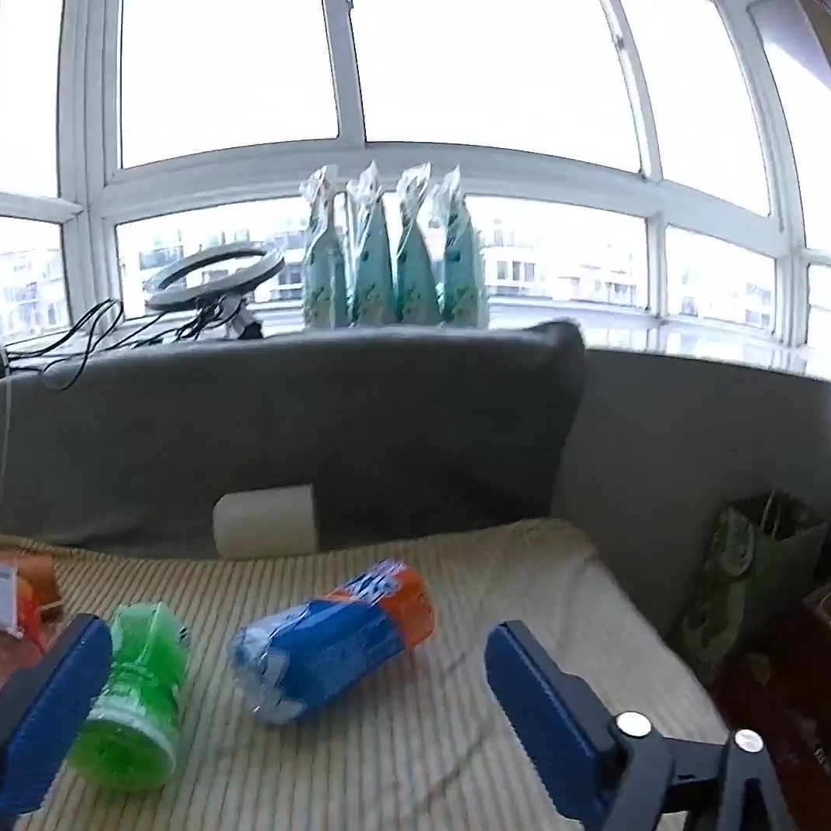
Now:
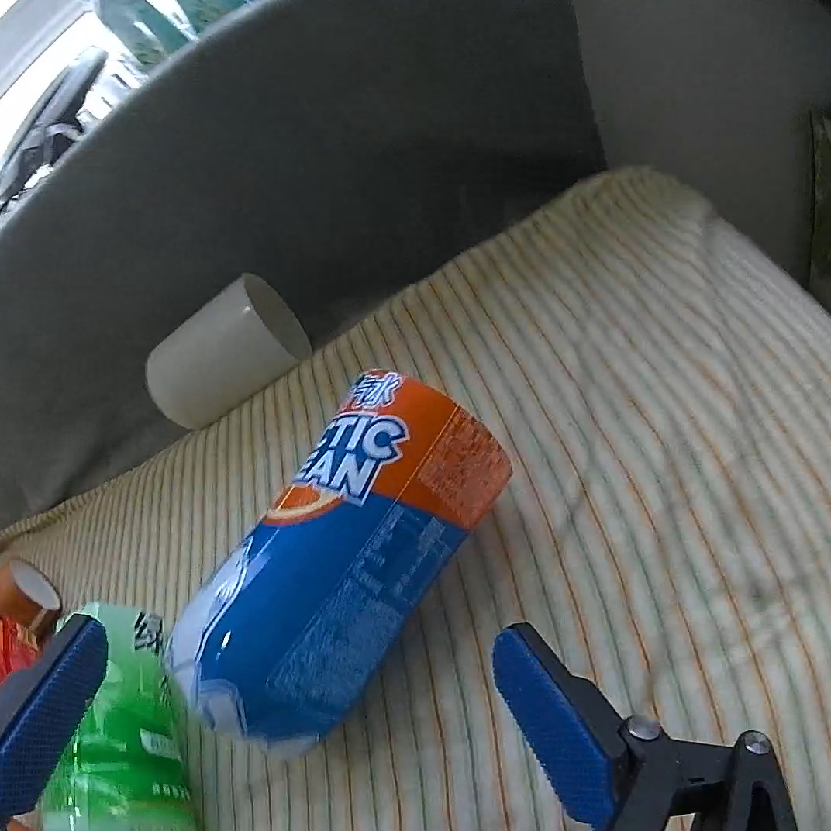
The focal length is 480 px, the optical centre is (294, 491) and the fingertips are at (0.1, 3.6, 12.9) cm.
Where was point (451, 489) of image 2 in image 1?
[408, 620]
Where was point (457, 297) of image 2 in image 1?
[426, 555]
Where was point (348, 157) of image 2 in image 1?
[402, 448]
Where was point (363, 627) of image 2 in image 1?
[351, 660]
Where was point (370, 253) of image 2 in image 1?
[382, 512]
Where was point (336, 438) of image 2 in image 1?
[364, 578]
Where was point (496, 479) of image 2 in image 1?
[426, 629]
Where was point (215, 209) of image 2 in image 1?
[316, 434]
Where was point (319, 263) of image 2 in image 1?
[348, 501]
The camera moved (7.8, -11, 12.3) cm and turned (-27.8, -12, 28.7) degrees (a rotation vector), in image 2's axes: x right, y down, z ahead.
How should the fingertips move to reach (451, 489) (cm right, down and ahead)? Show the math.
Match in image 1: (408, 620)
Lens distortion: small
Corrected for the turn = (408, 620) rotated by (27.8, 12, -28.7) degrees = (516, 286)
Parallax in y = 286 − 489 = -203 px
Pixels from centre = 286 − 491 = -205 px
Depth = (focal length × move down − pixels from centre × move ahead) / parallax = (480 × (-11) − (-205) × 12.3) / (-203) = (-5280 − (-2521.5)) / (-203) = -2758.5 / (-203) = 13.6 cm
Right of the camera ≈ 4.6 cm
Down from the camera ≈ -0.1 cm
Offset = (right, down, depth) − fingertips = (4.6, -0.1, 13.6) − (0.1, 3.6, 12.9) = (4.5, -3.7, 0.7) cm
Is that point where the fingertips would close? no
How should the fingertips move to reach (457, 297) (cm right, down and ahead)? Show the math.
Match in image 1: (426, 555)
Lens distortion: too large to triangulate
Estimated depth ≈ 22.5 cm
Right of the camera ≈ 8.5 cm
Down from the camera ≈ -10.1 cm
Offset = (right, down, depth) − fingertips = (8.5, -10.1, 22.5) − (0.1, 3.6, 12.9) = (8.4, -13.7, 9.6) cm
Is that point where the fingertips would close? no
